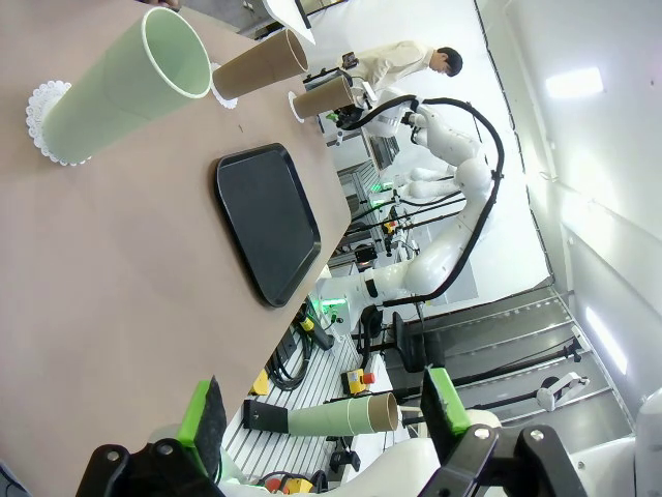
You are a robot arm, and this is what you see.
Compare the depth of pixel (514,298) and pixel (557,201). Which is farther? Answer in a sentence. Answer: It would be pixel (514,298).
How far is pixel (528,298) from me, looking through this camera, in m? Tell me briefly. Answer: Roughly 3.91 metres from the viewpoint.
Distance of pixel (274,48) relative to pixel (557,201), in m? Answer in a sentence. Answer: My estimate is 3.79 metres.
